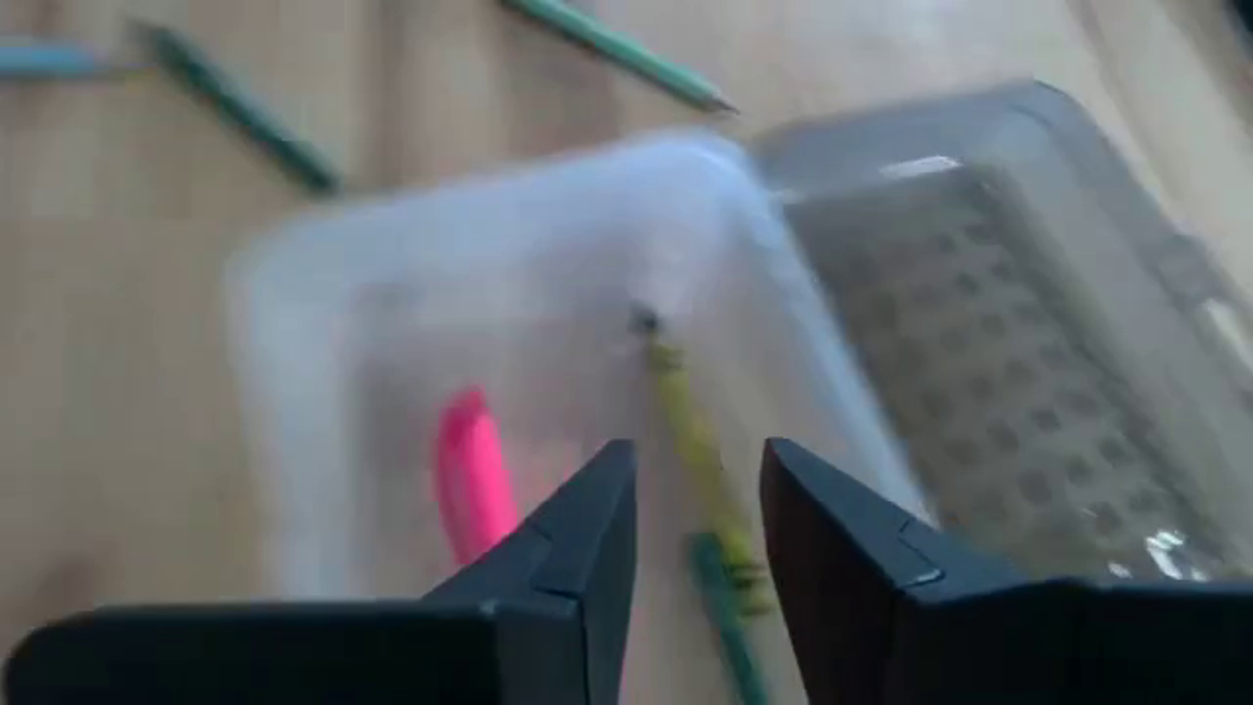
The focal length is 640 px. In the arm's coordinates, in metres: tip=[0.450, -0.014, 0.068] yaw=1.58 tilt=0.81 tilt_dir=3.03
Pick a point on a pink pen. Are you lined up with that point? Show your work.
Pink pen: at (466, 498)
Going straight down, the gripper lands at: (647, 534)
Error right in the picture ≈ -0.047 m
Error up in the picture ≈ 0.005 m
Picture right, in the arm's axes = (cos(yaw), sin(yaw)) = (cos(1.58), sin(1.58)) = (-0.009, 1.000)
Picture up, in the arm's axes = (-sin(yaw), cos(yaw)) = (-1.000, -0.009)
Move = error right × picture right + error up × picture up = -0.047 × (-0.009, 1.000) + 0.005 × (-1.000, -0.009) = (-0.005, -0.047) m
Target = tip + move = (0.450, -0.014) + (-0.005, -0.047) = (0.445, -0.061) m
Distance to move = √((-0.005)² + (-0.047)²) = 0.047 m
Lined up (within 0.02 m)? 0.047 ≥ 0.02, so no
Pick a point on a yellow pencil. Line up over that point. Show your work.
Yellow pencil: at (690, 455)
Going straight down, the gripper lands at: (647, 534)
Error right in the picture ≈ 0.012 m
Error up in the picture ≈ 0.022 m
Picture right, in the arm's axes = (cos(yaw), sin(yaw)) = (cos(1.58), sin(1.58)) = (-0.009, 1.000)
Picture up, in the arm's axes = (-sin(yaw), cos(yaw)) = (-1.000, -0.009)
Move = error right × picture right + error up × picture up = 0.012 × (-0.009, 1.000) + 0.022 × (-1.000, -0.009) = (-0.022, 0.012) m
Target = tip + move = (0.450, -0.014) + (-0.022, 0.012) = (0.428, -0.002) m
Distance to move = √((-0.022)² + 0.012²) = 0.025 m
Lined up before the move (within 0.02 m)? 0.025 ≥ 0.02, so no
